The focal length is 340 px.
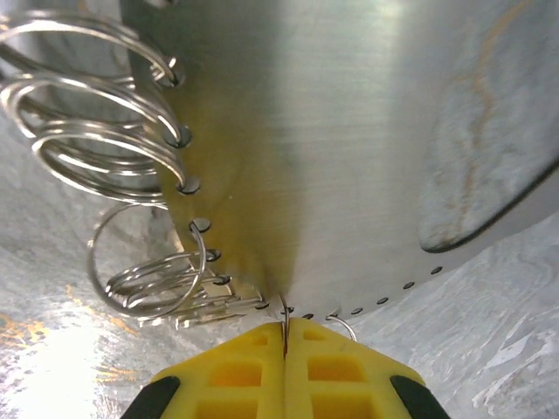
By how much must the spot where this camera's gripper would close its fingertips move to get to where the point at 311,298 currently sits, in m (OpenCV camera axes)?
(0.008, -0.008, 0.010)

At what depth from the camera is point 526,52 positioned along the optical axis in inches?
2.52

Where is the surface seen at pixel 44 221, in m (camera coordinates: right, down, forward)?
(-0.045, 0.002, 0.064)

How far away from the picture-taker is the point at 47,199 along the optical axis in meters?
0.061

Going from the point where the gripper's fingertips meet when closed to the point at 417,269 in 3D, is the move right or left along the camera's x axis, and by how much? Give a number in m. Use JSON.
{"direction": "right", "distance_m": 0.041}

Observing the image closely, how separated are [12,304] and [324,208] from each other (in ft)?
0.244

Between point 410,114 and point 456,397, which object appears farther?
point 456,397

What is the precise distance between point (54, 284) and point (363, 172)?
7.3 centimetres

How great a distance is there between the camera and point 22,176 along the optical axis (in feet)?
0.188

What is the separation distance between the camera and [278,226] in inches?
3.13

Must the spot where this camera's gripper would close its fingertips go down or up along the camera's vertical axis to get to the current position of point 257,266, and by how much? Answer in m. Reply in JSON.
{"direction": "up", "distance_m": 0.021}

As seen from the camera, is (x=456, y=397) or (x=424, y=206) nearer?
(x=424, y=206)

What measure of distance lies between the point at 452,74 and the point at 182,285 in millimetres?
75

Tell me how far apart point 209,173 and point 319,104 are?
0.080 ft

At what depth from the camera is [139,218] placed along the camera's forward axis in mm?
69

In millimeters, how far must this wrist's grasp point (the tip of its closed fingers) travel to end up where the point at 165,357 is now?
41

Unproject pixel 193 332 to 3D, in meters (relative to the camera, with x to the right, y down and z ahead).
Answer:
(-0.026, 0.036, 0.100)

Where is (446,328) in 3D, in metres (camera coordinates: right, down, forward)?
(0.070, 0.050, 0.143)

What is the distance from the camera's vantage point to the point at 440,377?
185 mm

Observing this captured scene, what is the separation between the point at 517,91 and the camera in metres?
0.069

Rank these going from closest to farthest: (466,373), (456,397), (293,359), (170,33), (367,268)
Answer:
(170,33), (293,359), (367,268), (466,373), (456,397)

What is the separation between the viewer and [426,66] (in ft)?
0.201

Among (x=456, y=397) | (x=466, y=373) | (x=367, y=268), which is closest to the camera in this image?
(x=367, y=268)

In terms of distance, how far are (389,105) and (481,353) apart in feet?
0.548

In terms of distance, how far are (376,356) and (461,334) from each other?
105mm

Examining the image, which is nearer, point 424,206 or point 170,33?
point 170,33

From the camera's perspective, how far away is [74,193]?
0.203 feet
